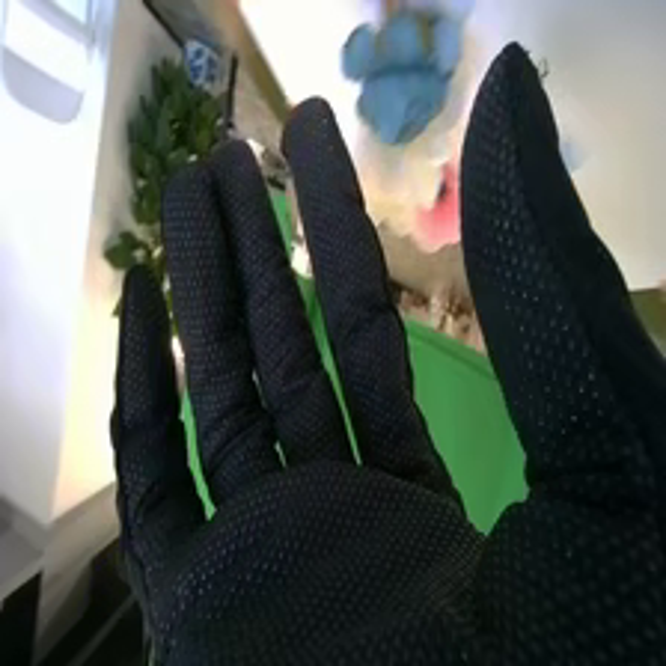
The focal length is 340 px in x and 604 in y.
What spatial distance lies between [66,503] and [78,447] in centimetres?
26.1

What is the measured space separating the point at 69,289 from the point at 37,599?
1387mm

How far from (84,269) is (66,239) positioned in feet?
0.57

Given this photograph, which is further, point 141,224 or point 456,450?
point 141,224

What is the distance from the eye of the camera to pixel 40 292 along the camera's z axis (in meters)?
2.49

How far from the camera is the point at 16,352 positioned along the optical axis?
8.285ft

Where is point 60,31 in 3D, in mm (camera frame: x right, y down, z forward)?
(-1886, -1156, 2288)

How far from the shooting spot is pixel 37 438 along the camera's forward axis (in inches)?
100.53

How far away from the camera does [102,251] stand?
258.2 cm

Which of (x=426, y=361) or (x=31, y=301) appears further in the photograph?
(x=31, y=301)

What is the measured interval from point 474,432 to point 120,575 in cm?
332.4

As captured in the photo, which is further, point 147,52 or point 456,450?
point 147,52

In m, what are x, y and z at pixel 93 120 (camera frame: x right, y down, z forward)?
(-1.775, -0.867, 2.439)

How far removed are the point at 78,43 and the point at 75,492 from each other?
76.07 inches

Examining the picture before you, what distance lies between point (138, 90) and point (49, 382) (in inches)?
56.40

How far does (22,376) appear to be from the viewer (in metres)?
2.53

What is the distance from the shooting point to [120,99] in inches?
99.95

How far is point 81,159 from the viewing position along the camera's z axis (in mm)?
2447

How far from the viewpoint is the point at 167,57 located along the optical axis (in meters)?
2.84

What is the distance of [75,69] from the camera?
2.38m

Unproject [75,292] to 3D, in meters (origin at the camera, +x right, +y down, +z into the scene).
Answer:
(-1.946, -0.159, 2.491)
